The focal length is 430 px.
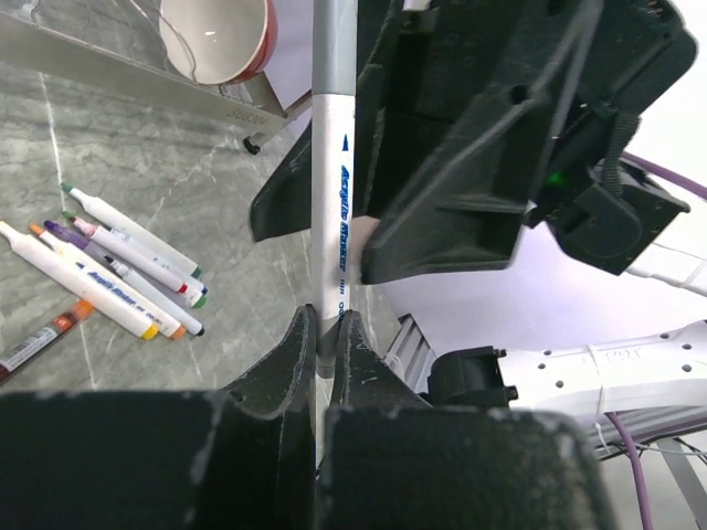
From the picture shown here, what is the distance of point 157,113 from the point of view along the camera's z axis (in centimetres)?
40.7

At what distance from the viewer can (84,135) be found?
12.59 inches

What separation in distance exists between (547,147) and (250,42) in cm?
35.2

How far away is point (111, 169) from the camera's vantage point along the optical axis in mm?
327

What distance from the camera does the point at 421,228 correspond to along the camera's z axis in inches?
5.27

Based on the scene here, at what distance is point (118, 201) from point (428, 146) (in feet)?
0.81

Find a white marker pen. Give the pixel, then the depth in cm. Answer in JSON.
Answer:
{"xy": [328, 198], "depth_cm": 12.6}

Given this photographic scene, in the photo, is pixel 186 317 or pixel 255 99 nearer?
pixel 186 317

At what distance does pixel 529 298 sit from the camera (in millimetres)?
666

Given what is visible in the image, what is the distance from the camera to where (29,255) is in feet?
0.79

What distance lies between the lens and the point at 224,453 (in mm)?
39

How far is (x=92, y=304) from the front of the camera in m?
0.26

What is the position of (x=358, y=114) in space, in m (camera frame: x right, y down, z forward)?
(0.003, -0.060, 0.168)

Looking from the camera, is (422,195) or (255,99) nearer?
(422,195)

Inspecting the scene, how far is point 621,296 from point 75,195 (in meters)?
0.67

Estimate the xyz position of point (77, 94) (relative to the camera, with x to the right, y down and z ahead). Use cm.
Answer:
(-21.4, -13.5, 33.3)

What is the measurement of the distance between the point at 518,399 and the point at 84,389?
1.075 ft

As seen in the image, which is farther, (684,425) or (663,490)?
(663,490)
